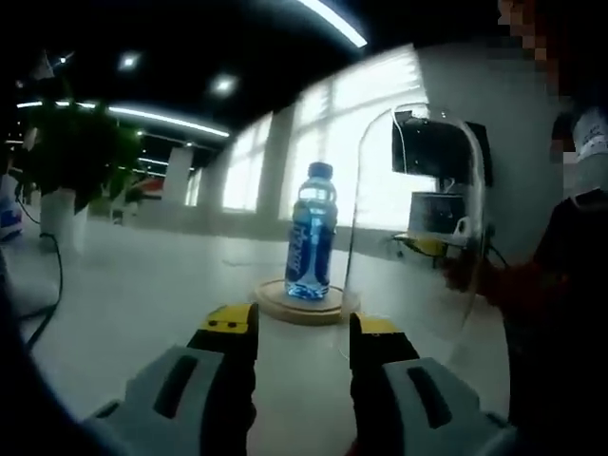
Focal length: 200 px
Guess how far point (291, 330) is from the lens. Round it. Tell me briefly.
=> Approximately 22 cm.
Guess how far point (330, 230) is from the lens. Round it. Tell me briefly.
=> Approximately 30 cm.
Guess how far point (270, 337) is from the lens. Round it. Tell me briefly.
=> Approximately 19 cm.
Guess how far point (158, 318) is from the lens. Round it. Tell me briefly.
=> Approximately 16 cm.
